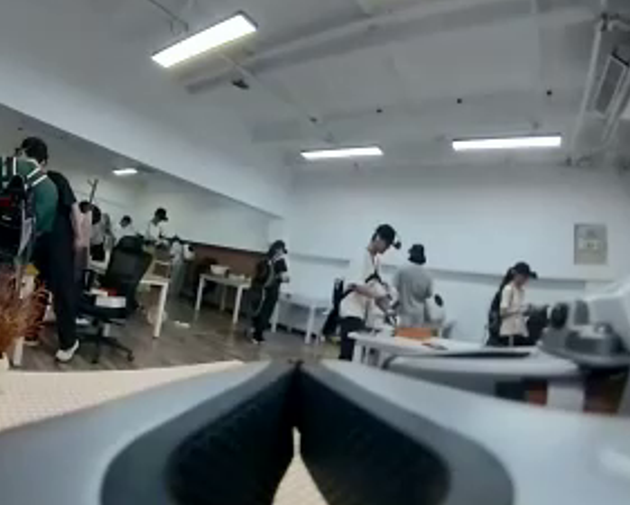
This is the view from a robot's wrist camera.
Query: What's the camera depth reading for the spot at (x=238, y=182)? In metres, please.
Result: 5.13 meters
Query: Compute the depth of the spot at (x=39, y=23) in camera coordinates. In metres, please.
Result: 2.32 meters
Query: Estimate the distance from the camera to the spot at (x=252, y=243). In metres, please.
Result: 5.27 meters
Query: How much extra distance from the camera does the spot at (x=104, y=194) have compared with the spot at (x=142, y=19)? In metres, please.
Result: 2.30 meters
Query: please estimate depth for the spot at (x=202, y=270)
In metres, please.
Result: 5.66 meters
Query: how far is the spot at (x=317, y=189) from the spot at (x=238, y=182) in real life
In metres, please.
Result: 1.34 meters
Query: What's the z-distance of the spot at (x=317, y=189) from the camera? In metres, please.
Result: 5.63 meters
